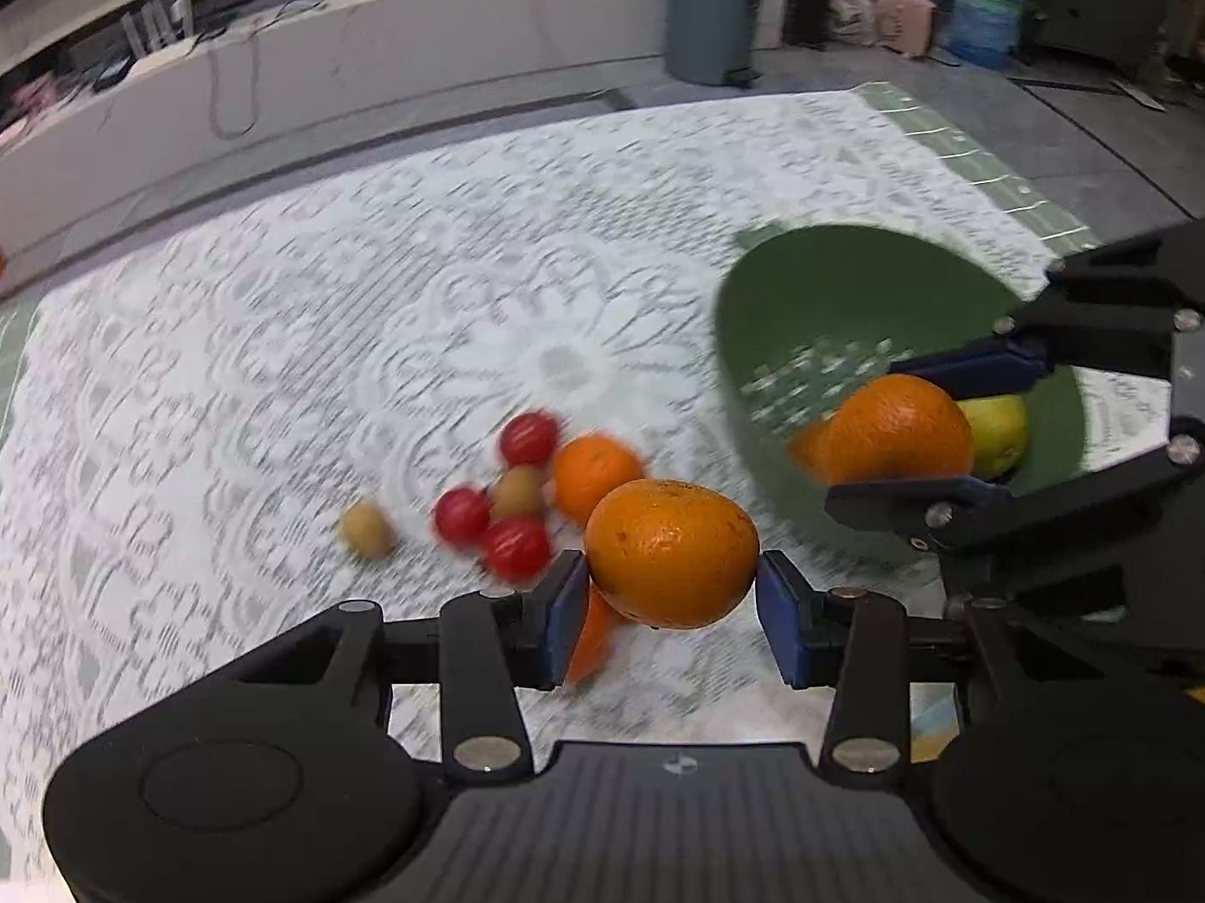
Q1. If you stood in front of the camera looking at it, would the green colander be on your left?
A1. yes

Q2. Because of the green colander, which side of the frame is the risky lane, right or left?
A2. right

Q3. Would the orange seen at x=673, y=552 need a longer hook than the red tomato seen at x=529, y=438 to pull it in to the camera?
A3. no

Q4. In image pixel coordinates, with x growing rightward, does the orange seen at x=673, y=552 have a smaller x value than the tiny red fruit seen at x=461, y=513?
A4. no

